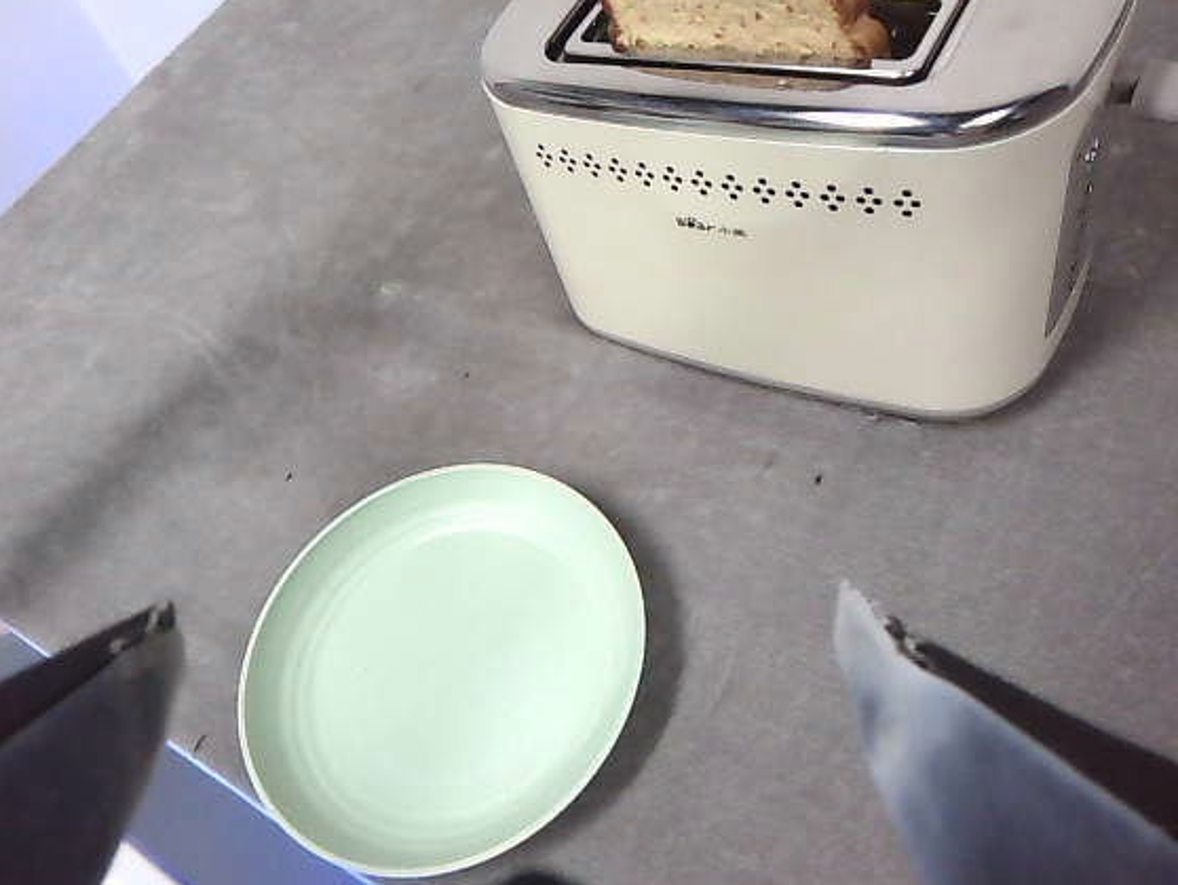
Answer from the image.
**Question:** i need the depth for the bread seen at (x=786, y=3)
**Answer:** roughly 342 mm

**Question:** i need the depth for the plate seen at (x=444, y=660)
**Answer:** roughly 453 mm

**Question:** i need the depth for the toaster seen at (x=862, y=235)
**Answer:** roughly 364 mm

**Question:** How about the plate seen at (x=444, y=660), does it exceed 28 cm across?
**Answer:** no

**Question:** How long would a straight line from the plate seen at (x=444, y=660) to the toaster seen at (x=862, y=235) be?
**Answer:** roughly 262 mm

